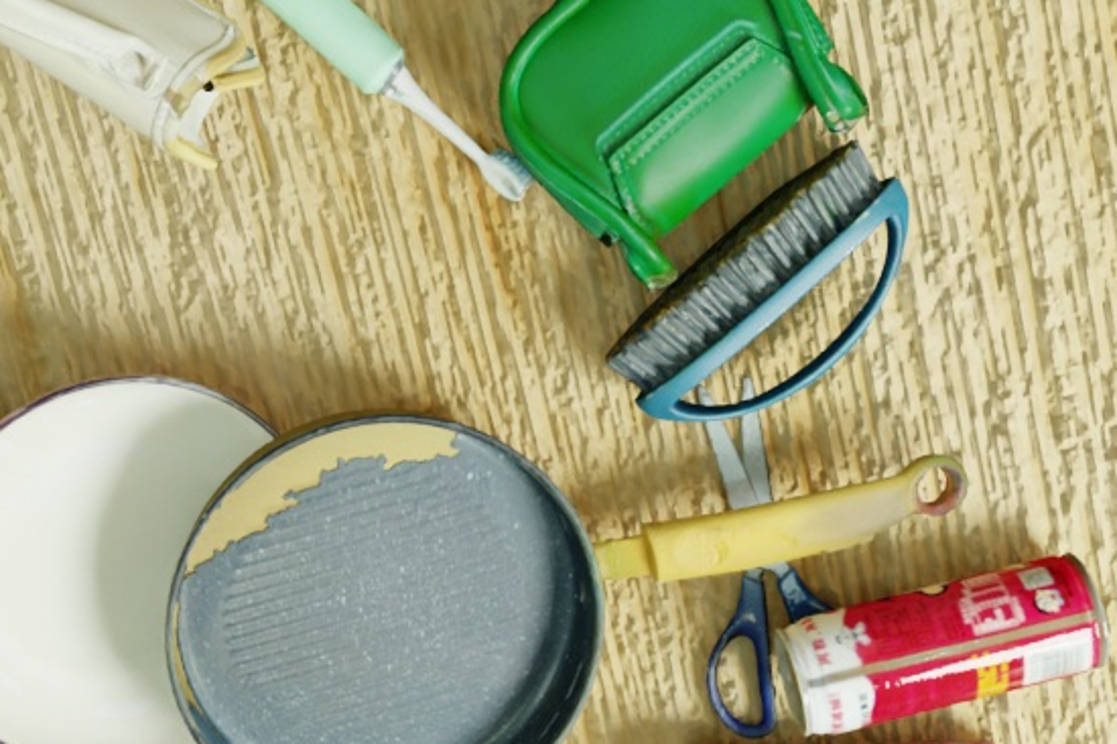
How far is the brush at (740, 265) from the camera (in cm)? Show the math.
Edges: (646, 413), (899, 181)
Actual size parallel to the image plane ~ 14.7 cm
Size in the image = sqrt((899 - 646)**2 + (413 - 181)**2) = 343 px
Focal length ~ 1860 px
Distance from the camera = focal length * actual size / size in the image = 1860 * 14.7 / 343 = 79.7 cm
